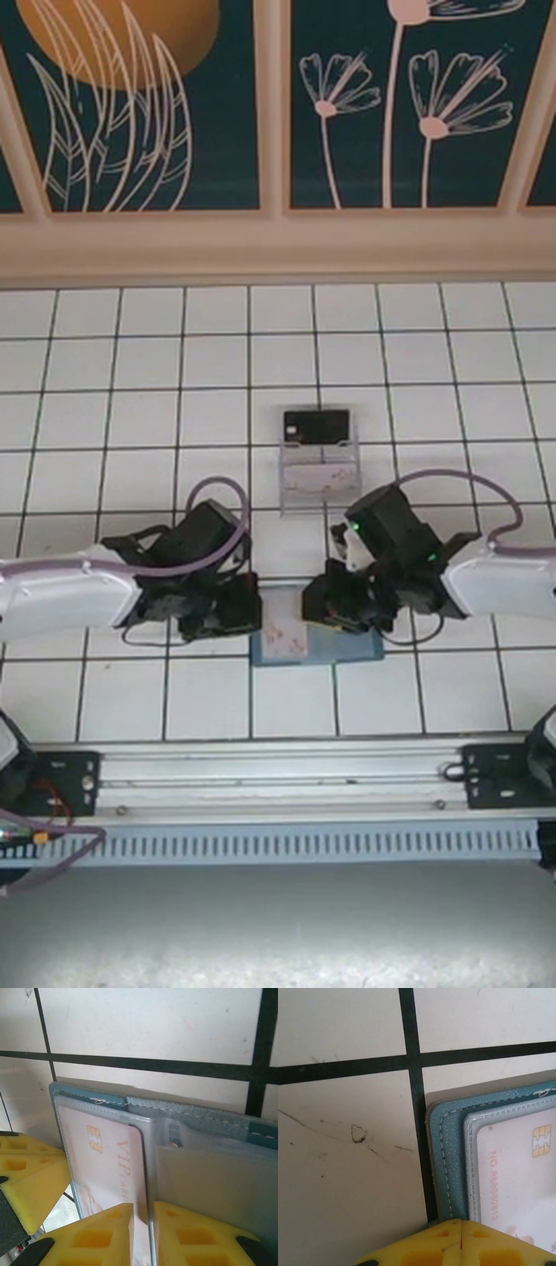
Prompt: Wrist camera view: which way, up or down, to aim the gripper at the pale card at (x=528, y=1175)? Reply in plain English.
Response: From the wrist cam's viewpoint, getting the tool on the pale card at (x=528, y=1175) means going up.

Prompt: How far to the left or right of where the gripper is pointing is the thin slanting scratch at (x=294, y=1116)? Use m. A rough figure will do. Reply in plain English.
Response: Centering the tool tip on the thin slanting scratch at (x=294, y=1116) calls for a sideways translation of 0.04 m left.

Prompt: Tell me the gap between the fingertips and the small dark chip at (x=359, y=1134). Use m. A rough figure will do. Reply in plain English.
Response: The small dark chip at (x=359, y=1134) is located 0.05 m from the end effector's fingertips.

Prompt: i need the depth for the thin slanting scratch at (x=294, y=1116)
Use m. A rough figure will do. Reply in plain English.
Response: The picture puts the thin slanting scratch at (x=294, y=1116) at a depth of 0.06 m.

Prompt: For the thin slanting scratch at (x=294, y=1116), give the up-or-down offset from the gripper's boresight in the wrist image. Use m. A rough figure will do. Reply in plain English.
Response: To line the gripper up with the thin slanting scratch at (x=294, y=1116) in its own frame, it must move 0.05 m up.

